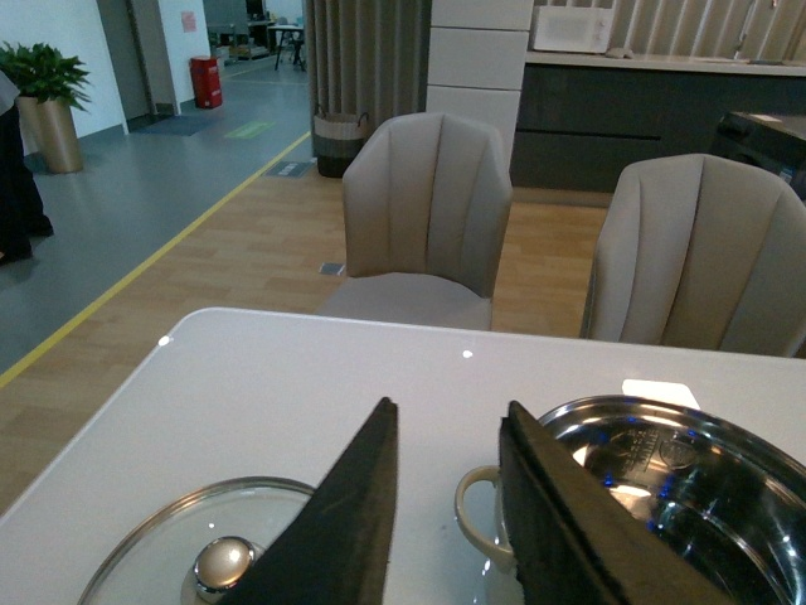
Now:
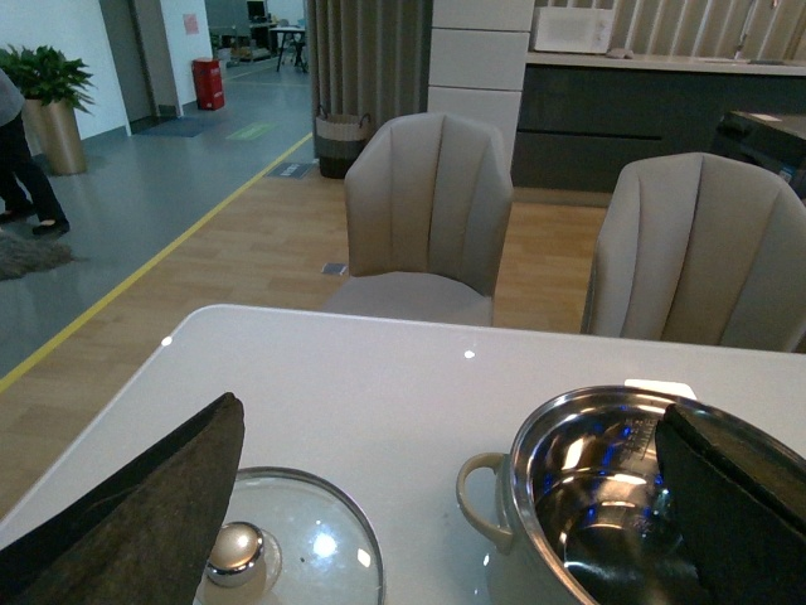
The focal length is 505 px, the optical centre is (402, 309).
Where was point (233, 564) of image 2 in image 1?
[223, 581]
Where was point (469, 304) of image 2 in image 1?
[467, 306]
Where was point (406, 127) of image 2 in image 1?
[404, 127]
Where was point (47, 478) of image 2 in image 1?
[36, 486]
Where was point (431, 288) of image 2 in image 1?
[429, 289]
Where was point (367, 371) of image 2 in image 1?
[364, 375]
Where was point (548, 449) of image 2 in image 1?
hidden
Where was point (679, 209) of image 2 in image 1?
[680, 211]
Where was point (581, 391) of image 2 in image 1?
[583, 401]
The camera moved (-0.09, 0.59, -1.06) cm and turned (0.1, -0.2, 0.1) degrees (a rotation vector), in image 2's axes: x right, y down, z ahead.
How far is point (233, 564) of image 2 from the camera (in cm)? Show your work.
In image 1: (223, 581)
Lens distortion: small
With the camera's turn undone = (223, 581) rotated by (-0.1, 0.2, -0.1) degrees = (225, 582)
Disparity in y = 582 - 564 = 18 px
Pixels from centre = 582 - 309 = 273 px
Depth = (focal length · move down - pixels from centre · move ahead) / disparity = (505 · 0.59 - 273 · (-1.06)) / 18 = (297.95 - (-289.38)) / 18 = 587.33 / 18 = 32.6 cm
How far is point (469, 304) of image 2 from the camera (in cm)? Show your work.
In image 1: (467, 306)
Lens distortion: small
With the camera's turn undone = (467, 306) rotated by (-0.1, 0.2, -0.1) degrees = (469, 307)
Disparity in y = 307 - 304 = 3 px, too small to triangulate
Depth by eye ≈ 136.8 cm
